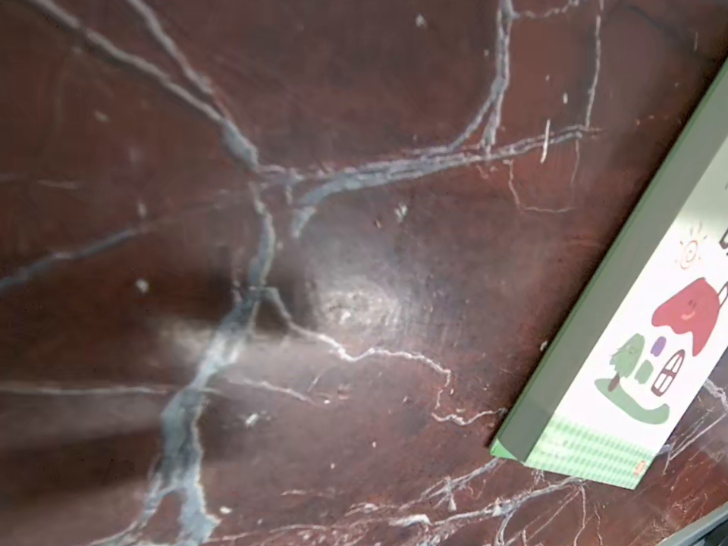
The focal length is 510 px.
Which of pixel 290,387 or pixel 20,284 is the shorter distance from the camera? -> pixel 20,284
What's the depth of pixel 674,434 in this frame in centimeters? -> 23.4cm
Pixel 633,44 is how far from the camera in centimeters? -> 12.4cm
